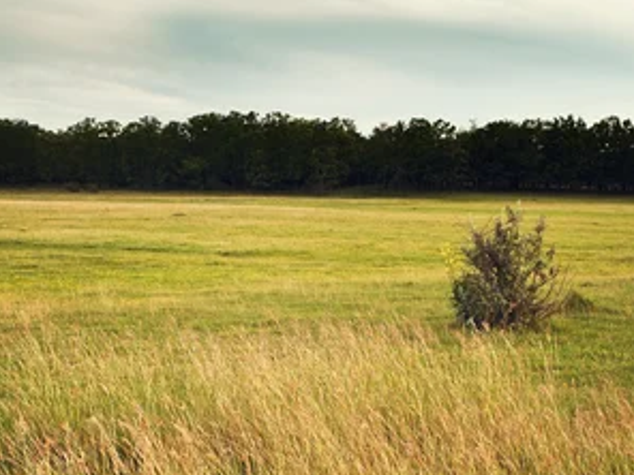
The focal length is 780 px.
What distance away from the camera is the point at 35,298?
24.3m

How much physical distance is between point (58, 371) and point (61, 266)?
23160mm

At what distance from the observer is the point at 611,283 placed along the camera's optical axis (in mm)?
30064

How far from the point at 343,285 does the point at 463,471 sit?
22.1 metres

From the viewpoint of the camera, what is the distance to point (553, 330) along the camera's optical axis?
19.3m

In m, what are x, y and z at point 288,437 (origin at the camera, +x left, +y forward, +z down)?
(0.30, 7.78, 2.05)

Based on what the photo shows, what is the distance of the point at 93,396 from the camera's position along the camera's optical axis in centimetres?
1015

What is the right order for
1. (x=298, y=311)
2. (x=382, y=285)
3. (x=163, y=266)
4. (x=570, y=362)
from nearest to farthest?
(x=570, y=362)
(x=298, y=311)
(x=382, y=285)
(x=163, y=266)

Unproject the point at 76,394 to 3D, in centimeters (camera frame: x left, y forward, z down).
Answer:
(332, 1034, 217)

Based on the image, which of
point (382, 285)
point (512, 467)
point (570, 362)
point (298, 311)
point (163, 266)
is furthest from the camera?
point (163, 266)

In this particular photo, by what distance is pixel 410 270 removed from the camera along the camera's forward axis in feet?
117

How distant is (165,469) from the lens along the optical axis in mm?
6502

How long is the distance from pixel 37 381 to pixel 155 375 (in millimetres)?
2001

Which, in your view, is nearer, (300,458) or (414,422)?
(300,458)

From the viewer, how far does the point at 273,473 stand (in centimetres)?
704

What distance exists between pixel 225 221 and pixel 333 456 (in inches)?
2297

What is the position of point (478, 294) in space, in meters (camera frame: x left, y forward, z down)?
(-4.04, 19.79, 1.46)

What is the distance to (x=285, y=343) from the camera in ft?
40.0

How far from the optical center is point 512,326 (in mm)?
19088

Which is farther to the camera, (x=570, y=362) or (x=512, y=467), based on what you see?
(x=570, y=362)

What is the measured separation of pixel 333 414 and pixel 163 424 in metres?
2.21

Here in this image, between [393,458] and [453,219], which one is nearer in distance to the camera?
[393,458]

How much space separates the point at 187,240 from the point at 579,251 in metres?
23.3
